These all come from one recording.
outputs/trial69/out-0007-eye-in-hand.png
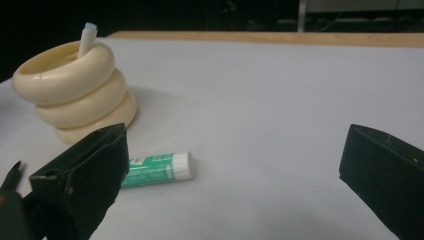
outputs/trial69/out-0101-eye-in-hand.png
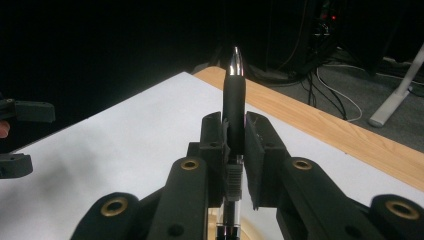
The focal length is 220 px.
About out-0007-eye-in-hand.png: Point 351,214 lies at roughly 15.5 cm from the camera.
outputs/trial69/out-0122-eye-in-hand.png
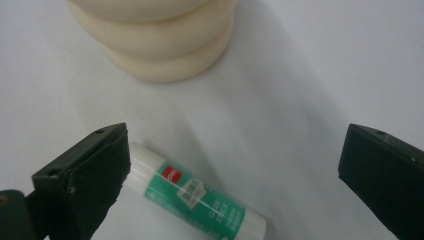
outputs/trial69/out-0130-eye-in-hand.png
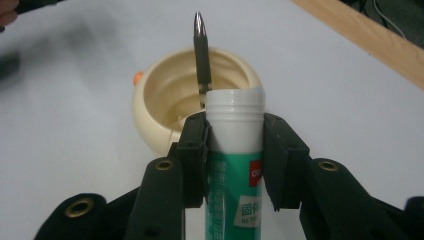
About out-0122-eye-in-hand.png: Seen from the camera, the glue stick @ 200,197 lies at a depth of 12.5 cm.
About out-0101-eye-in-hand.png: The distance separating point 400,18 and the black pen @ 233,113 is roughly 157.5 cm.
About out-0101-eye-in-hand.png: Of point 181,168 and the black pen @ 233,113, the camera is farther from the black pen @ 233,113.
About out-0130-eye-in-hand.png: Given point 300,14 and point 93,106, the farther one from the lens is point 300,14.
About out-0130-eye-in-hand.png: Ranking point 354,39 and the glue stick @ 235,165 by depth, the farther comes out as point 354,39.
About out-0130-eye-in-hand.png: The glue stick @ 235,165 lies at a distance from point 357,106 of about 24.1 cm.
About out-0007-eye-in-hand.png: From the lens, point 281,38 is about 43.8 cm away.
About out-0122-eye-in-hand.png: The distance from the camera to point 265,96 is 16.6 cm.
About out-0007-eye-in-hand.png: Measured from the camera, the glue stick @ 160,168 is 19.2 cm away.
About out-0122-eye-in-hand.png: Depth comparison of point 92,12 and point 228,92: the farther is point 228,92.
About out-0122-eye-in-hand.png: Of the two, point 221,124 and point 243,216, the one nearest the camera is point 243,216.
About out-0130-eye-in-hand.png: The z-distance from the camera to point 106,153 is 24.3 cm.
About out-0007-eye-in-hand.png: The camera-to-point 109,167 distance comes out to 7.2 cm.
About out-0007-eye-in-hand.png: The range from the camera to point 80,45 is 22.4 cm.
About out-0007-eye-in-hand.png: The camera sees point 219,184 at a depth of 19.4 cm.
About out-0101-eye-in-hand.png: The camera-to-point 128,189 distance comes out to 30.6 cm.
